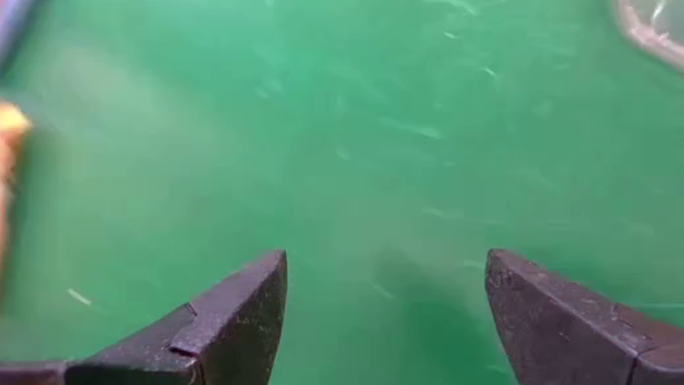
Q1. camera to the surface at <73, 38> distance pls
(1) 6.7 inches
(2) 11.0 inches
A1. (2)

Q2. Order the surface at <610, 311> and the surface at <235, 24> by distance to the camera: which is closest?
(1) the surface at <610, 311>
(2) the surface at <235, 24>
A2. (1)

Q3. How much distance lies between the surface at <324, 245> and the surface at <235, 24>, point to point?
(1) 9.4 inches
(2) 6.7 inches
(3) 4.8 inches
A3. (3)

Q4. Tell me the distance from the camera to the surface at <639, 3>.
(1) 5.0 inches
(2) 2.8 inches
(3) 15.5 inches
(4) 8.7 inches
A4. (1)

